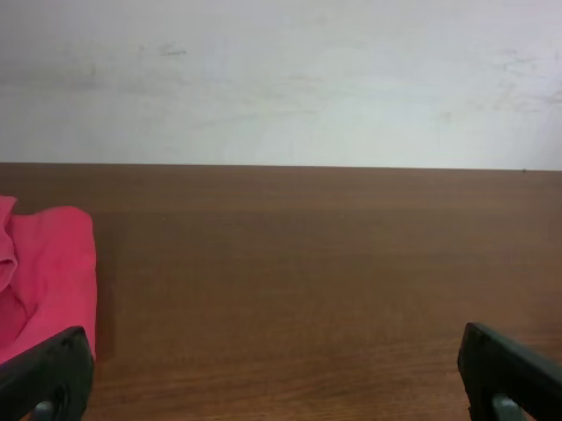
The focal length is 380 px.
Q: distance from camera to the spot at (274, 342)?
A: 0.319 metres.
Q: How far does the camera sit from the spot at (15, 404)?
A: 0.068 metres.
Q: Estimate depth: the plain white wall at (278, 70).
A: 0.565 metres.
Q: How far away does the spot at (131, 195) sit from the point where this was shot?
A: 0.512 metres.
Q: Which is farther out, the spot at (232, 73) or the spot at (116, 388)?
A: The spot at (232, 73).
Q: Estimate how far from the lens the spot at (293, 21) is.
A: 0.536 metres.
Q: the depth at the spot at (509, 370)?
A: 0.075 metres.
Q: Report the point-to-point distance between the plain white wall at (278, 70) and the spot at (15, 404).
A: 0.555 metres.
